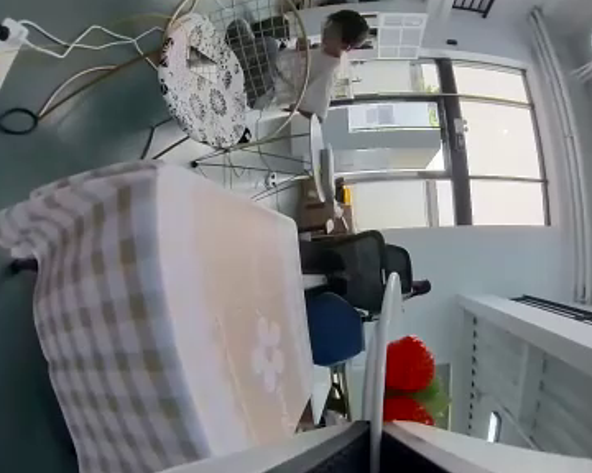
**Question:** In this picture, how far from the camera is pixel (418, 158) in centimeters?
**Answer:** Around 327.4 cm

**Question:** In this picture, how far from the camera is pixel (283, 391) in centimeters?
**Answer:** Around 57.7 cm

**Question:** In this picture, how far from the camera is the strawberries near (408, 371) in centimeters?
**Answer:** Around 10.2 cm

